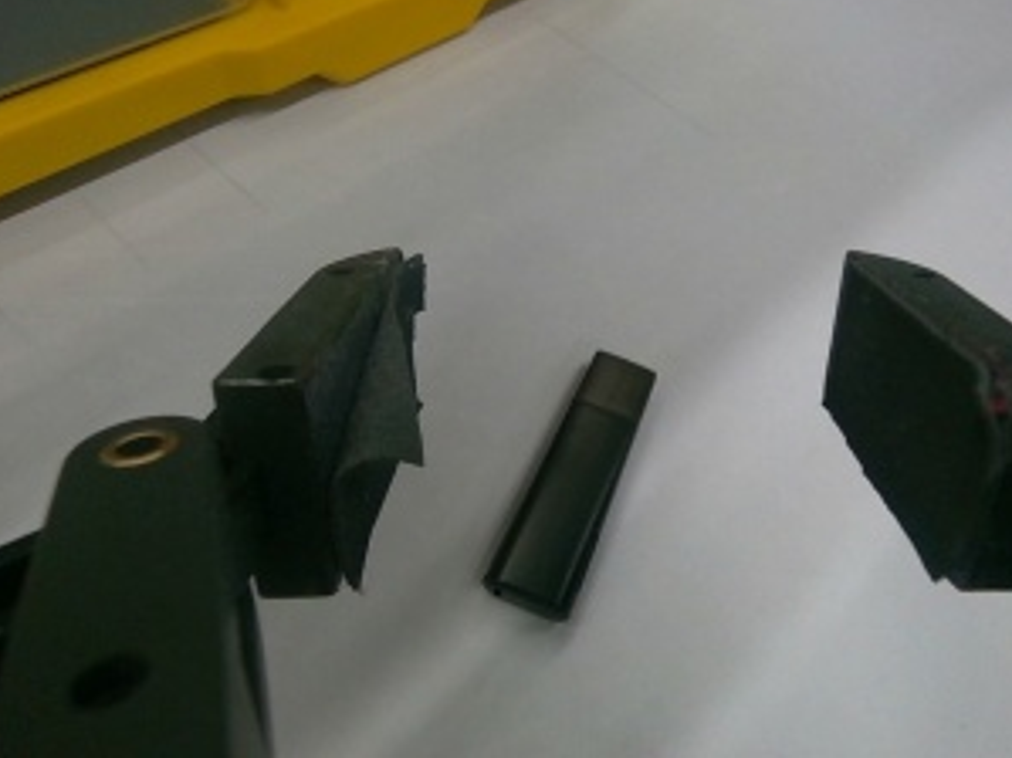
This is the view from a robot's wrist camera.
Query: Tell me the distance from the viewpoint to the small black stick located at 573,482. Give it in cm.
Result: Its depth is about 15.2 centimeters.
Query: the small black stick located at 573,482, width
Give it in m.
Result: Somewhere near 0.016 meters.
